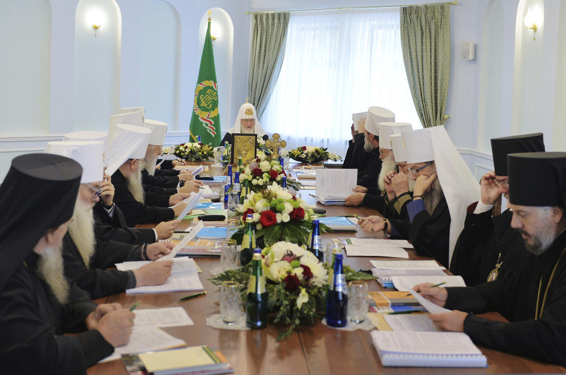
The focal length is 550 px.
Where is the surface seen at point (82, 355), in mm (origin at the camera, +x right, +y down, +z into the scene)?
(-558, 468, 1529)

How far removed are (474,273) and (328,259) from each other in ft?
3.09

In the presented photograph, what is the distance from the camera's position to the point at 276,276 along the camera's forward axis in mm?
1880

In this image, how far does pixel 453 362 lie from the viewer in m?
1.66

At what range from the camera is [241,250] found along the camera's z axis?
236 centimetres

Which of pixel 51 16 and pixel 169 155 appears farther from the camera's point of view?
pixel 169 155

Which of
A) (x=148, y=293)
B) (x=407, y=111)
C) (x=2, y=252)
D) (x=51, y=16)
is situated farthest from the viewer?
(x=407, y=111)

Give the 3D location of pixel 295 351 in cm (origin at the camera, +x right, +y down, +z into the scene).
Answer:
(4, 51, 170)

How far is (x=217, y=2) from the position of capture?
9.98 metres

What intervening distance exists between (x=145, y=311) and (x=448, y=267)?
1797mm

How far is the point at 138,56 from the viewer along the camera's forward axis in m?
8.09

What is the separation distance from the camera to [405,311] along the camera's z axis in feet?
6.79

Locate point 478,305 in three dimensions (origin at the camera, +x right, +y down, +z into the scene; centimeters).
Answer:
(77, 47, 216)

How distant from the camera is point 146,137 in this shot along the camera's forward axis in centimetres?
366

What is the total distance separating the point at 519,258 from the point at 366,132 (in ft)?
11.4

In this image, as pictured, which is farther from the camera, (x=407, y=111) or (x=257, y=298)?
(x=407, y=111)

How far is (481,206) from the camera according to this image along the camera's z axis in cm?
288

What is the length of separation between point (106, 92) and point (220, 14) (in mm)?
3536

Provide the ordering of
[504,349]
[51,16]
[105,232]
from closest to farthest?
[504,349]
[105,232]
[51,16]

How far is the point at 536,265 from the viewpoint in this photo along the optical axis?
2117 mm

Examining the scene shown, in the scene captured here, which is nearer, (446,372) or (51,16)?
(446,372)

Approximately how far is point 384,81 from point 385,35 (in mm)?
804

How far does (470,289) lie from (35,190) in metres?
1.65
